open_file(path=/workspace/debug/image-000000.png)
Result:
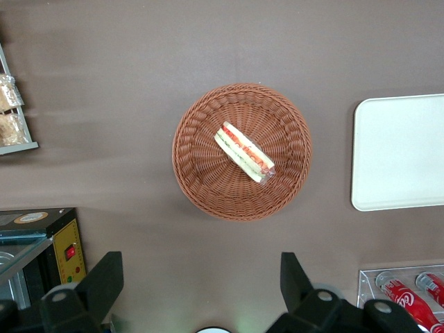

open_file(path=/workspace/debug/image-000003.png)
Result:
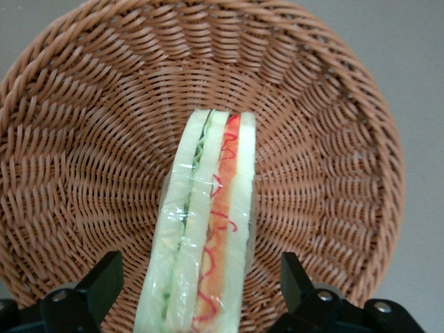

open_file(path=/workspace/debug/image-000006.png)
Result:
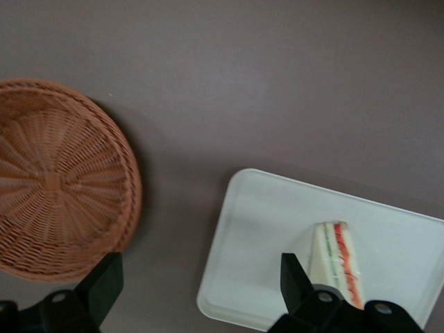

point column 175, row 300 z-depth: 18.0 inches
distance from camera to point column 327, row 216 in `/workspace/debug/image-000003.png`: 8.9 inches
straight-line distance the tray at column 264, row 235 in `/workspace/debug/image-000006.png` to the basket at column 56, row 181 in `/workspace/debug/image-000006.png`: 13.3 inches
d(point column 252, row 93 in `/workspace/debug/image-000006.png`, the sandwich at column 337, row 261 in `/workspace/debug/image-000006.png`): 10.9 inches
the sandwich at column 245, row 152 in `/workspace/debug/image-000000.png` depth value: 20.5 inches
